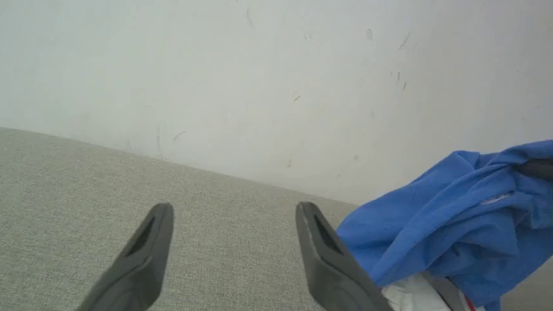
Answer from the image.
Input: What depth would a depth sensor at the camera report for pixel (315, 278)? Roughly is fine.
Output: 82 mm
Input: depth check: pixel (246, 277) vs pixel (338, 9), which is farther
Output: pixel (338, 9)
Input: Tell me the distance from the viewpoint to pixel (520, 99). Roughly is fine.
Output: 627 mm
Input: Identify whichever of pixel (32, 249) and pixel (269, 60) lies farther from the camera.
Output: pixel (269, 60)
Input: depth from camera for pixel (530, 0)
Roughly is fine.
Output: 561 mm
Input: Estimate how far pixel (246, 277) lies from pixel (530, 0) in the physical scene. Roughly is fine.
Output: 647 mm
